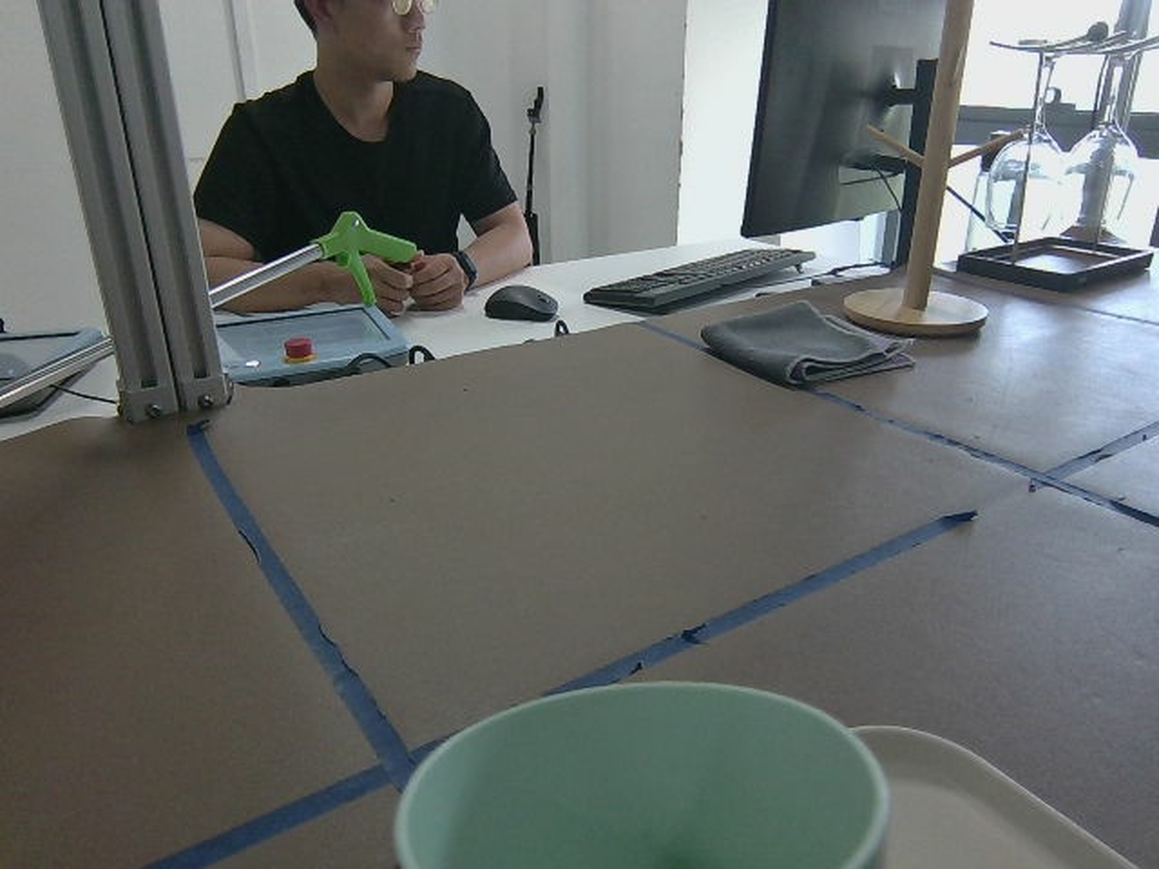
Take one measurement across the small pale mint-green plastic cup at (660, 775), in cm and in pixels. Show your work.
Physical span ≈ 8.4 cm
Opposite edges: (415, 775), (882, 775)
Span in the image = 882 − 415 = 467 px
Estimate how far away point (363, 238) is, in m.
1.07
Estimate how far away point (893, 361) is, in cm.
67.3
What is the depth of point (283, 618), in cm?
36.5
